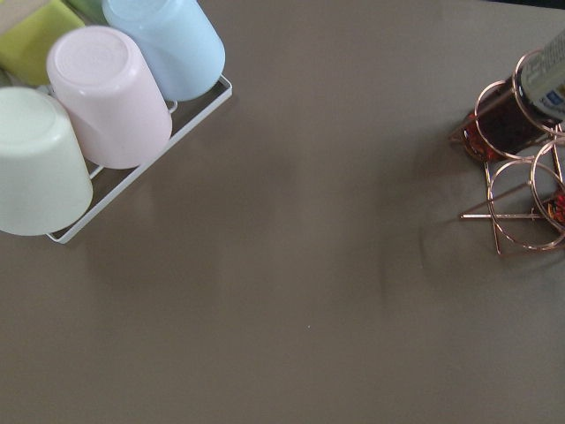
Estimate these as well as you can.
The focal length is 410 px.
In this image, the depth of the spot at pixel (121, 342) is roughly 15.1 inches.
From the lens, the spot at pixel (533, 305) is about 17.0 inches away.
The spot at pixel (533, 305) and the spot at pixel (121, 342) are 16.5 inches apart.
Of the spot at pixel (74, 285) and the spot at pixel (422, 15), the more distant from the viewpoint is the spot at pixel (422, 15).
